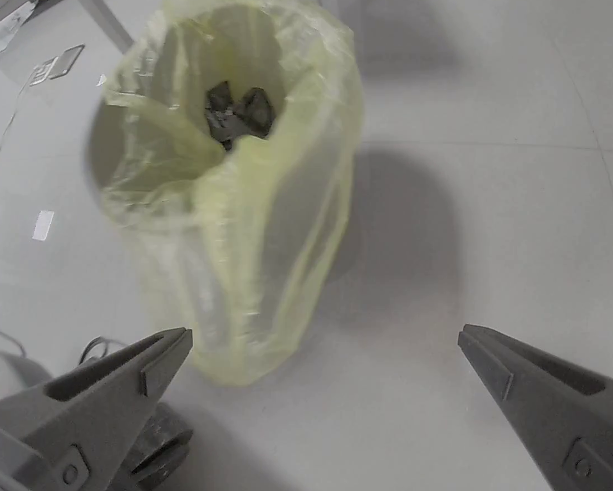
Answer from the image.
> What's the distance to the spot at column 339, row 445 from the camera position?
The spot at column 339, row 445 appears at a camera distance of 13.2 inches.
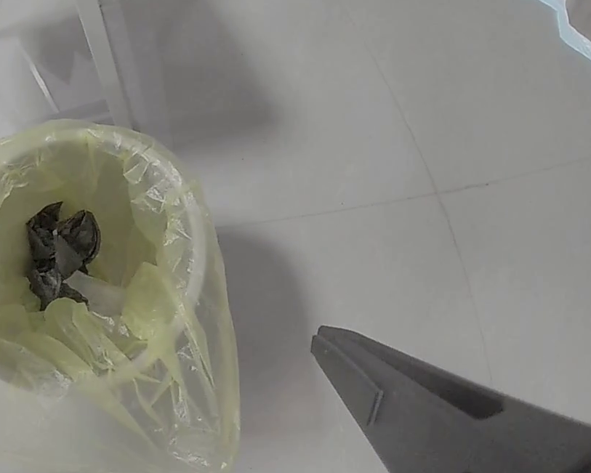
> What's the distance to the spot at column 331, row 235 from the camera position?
The spot at column 331, row 235 appears at a camera distance of 22.9 inches.
